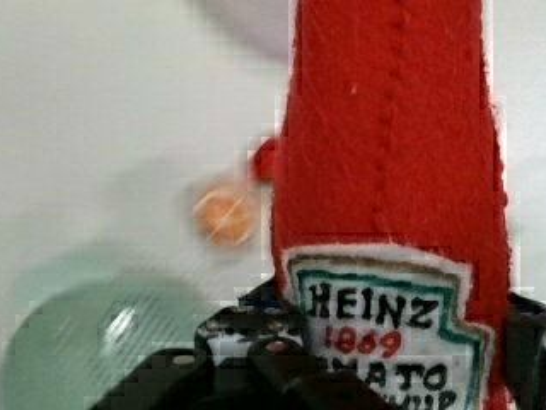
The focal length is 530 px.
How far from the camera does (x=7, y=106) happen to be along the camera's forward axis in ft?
1.50

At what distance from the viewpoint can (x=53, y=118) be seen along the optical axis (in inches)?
17.97

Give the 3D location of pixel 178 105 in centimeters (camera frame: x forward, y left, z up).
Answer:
(45.4, 8.2, 8.6)

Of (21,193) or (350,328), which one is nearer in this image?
(350,328)

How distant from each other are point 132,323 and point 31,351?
85 mm

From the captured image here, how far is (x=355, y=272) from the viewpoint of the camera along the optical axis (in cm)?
11.3

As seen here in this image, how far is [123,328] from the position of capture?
0.43 m

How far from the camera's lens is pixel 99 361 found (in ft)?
1.41

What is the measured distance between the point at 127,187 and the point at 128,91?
0.08 metres

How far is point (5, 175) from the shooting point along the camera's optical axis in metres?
0.45

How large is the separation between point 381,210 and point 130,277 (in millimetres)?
361

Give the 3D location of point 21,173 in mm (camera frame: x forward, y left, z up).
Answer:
(450, 214, 27)

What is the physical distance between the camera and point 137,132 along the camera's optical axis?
1.485 ft

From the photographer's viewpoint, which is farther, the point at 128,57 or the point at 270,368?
the point at 128,57

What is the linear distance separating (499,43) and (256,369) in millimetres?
434

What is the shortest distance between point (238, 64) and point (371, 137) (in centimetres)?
36.4

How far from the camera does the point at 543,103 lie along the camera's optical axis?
0.44 meters

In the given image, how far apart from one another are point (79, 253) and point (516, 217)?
36.2 cm

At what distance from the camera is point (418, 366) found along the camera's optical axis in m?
0.12

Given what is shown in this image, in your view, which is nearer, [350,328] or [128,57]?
[350,328]

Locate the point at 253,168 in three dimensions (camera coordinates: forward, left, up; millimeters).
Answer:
(444, 17, 31)
